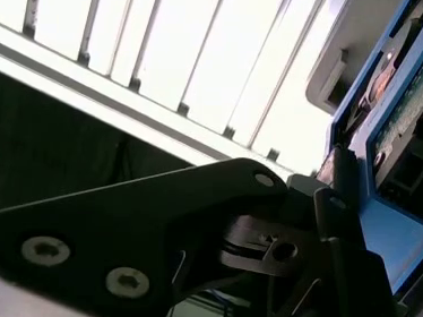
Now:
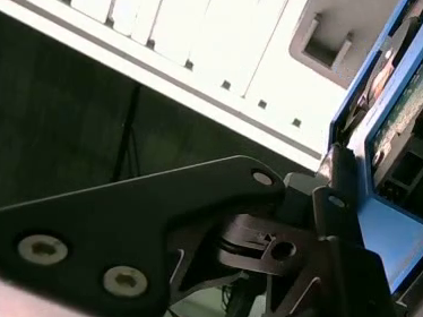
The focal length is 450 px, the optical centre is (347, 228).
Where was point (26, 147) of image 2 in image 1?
[14, 165]
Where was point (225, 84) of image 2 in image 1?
[228, 131]
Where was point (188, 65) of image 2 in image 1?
[182, 109]
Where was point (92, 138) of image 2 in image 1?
[84, 156]
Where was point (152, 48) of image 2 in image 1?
[136, 90]
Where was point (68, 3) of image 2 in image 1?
[30, 37]
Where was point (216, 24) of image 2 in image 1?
[216, 61]
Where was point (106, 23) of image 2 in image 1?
[79, 60]
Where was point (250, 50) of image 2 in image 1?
[258, 92]
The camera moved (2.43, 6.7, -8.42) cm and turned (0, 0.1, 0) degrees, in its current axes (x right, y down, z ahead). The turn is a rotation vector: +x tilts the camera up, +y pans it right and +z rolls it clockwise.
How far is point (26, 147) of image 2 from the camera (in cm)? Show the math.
Match in image 1: (14, 165)
Lens distortion: too large to triangulate
Depth ~ 134.7 cm
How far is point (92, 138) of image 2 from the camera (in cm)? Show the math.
Match in image 1: (84, 156)
Lens distortion: small
Without the rotation = (84, 156) rotated by (0, -0.1, 0) degrees = (83, 156)
Disparity in y = 156 - 138 = 18 px
Pixels from centre = 156 - 228 = -72 px
Depth = (focal length * move down - pixels from centre * move ahead) / disparity = (450 * 6.7 - (-72) * (-8.42)) / 18 = (3015 - 606.24) / 18 = 2408.76 / 18 = 133.8 cm
